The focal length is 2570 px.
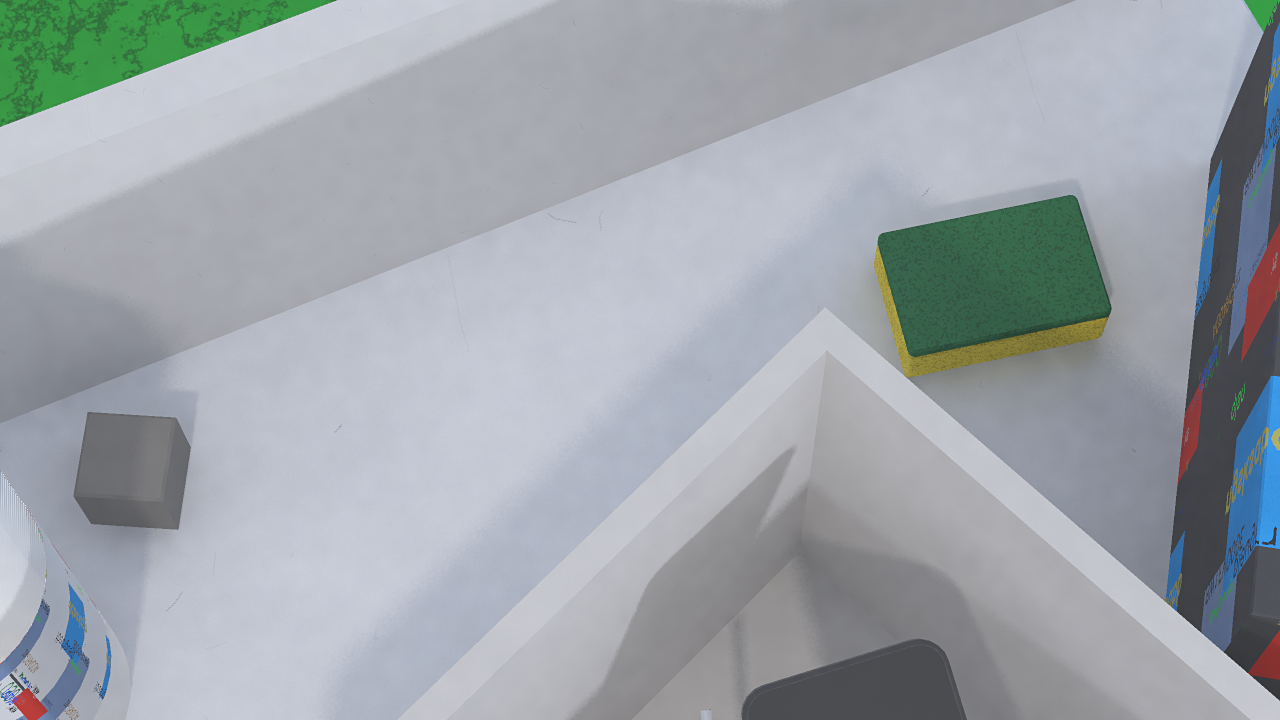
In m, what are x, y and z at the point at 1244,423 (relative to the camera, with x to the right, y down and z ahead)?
(0.221, 0.023, 0.938)

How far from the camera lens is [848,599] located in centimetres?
107.2

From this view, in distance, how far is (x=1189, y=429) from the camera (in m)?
1.081

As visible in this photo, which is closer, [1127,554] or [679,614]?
[679,614]

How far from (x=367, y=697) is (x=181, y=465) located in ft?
0.420

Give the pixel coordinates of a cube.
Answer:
(132, 470)

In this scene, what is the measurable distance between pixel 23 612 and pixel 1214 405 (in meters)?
0.466

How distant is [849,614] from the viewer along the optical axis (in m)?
1.069

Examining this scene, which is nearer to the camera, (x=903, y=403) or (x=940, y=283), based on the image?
(x=903, y=403)

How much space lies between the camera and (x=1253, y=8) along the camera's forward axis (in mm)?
2045

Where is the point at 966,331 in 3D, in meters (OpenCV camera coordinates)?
(0.139, -0.012, 1.089)

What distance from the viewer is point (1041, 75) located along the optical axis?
1170 mm

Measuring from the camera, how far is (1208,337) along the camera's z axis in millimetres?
1068

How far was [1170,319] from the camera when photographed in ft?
3.682

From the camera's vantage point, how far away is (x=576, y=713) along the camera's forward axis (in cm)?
96.8

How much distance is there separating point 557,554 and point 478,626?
0.045 m

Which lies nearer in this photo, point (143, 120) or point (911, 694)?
point (911, 694)

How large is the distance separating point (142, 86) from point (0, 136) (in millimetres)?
55
